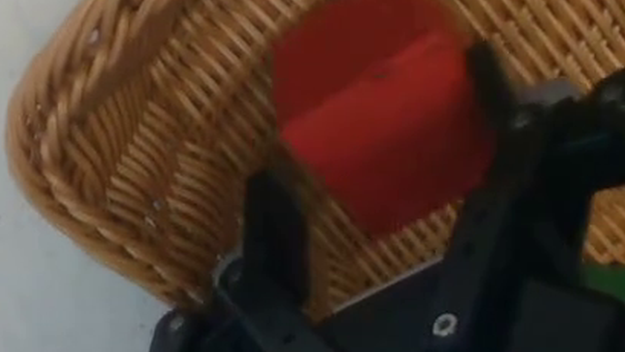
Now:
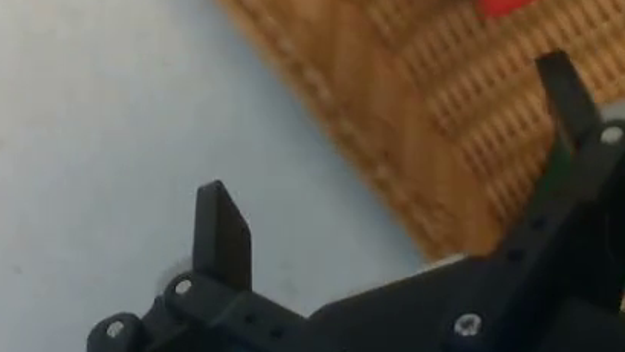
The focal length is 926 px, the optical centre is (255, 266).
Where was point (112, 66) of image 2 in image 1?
out of view
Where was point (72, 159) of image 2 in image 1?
out of view
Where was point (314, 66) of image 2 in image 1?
[203, 282]
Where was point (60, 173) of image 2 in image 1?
out of view
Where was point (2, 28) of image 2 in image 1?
out of view
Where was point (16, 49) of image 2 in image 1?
out of view
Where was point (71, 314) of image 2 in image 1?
out of view
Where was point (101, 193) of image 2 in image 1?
out of view
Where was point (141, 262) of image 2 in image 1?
out of view
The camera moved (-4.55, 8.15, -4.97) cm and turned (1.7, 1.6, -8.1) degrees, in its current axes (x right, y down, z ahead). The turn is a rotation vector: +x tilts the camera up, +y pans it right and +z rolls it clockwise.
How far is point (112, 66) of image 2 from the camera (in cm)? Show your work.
Same point in image 1: out of view, so can't triangulate
Depth by eye ≈ 39.7 cm
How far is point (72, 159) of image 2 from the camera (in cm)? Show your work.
Same point in image 1: out of view, so can't triangulate
Depth by eye ≈ 42.3 cm
